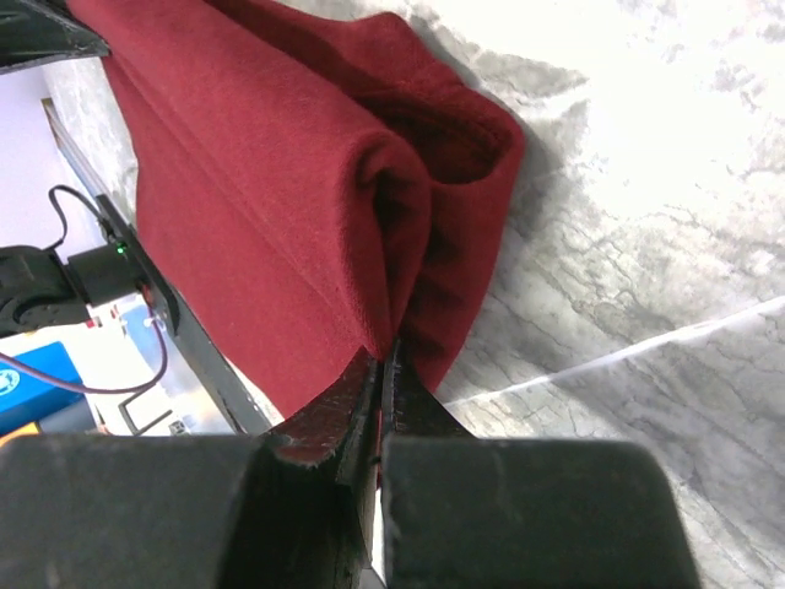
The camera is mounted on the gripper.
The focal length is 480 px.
- how far do I still have to push forward to be even with the cloth at (307, 184)
(Unit: centimeters) Round it.
- ~2 centimetres.
- Does reaching the cloth at (307, 184) mean moving the hand left or right?
- Left.
